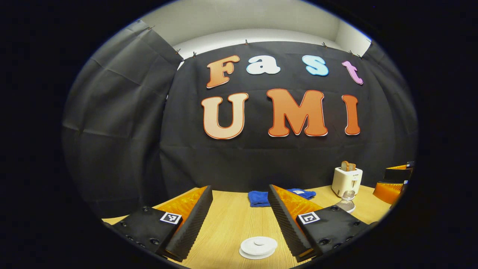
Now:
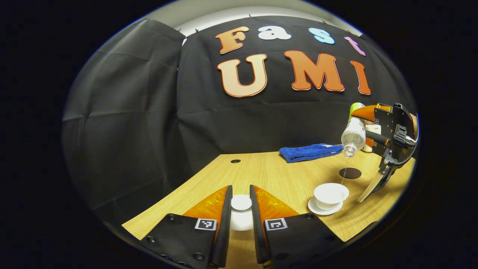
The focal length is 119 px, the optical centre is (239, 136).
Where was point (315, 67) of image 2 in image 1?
[298, 109]
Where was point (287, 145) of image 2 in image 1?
[258, 189]
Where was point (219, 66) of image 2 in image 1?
[202, 102]
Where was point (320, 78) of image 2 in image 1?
[301, 122]
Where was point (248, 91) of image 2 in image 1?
[225, 134]
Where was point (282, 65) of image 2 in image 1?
[262, 106]
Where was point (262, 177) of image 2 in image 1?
[219, 216]
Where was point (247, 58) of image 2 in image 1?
[229, 97]
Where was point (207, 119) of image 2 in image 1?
[185, 154]
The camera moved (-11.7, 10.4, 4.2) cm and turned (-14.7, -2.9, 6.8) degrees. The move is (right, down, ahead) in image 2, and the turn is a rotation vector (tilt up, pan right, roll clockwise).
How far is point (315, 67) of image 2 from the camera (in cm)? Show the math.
Match in image 1: (298, 109)
Lens distortion: too large to triangulate
Depth by eye ~ 49.0 cm
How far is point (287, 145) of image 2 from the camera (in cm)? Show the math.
Match in image 1: (258, 189)
Lens distortion: too large to triangulate
Depth by eye ~ 69.7 cm
